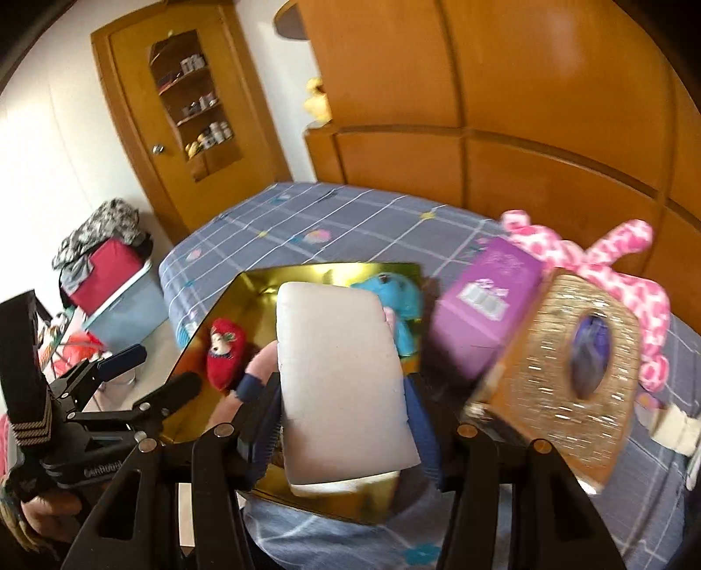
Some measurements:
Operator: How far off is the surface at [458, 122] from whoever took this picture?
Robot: 36.9 centimetres
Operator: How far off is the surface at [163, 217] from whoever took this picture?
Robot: 138.4 centimetres
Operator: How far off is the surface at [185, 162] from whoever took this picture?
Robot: 133.1 centimetres
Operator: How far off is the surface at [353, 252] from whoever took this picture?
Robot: 43.8 centimetres
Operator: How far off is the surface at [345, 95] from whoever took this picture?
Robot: 50.3 centimetres
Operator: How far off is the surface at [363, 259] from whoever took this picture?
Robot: 41.5 centimetres
